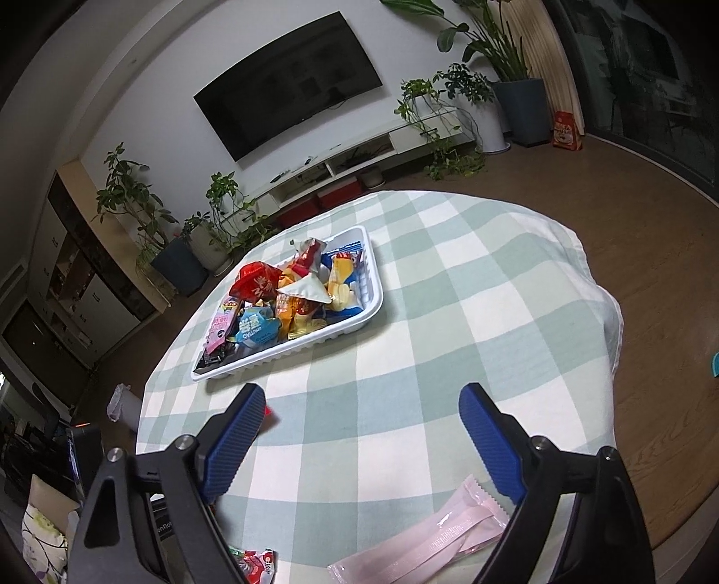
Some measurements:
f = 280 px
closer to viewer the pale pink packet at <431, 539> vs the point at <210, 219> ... the pale pink packet at <431, 539>
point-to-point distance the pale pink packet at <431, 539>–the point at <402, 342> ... 17 cm
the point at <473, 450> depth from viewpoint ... 15 cm
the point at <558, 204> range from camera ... 100 cm
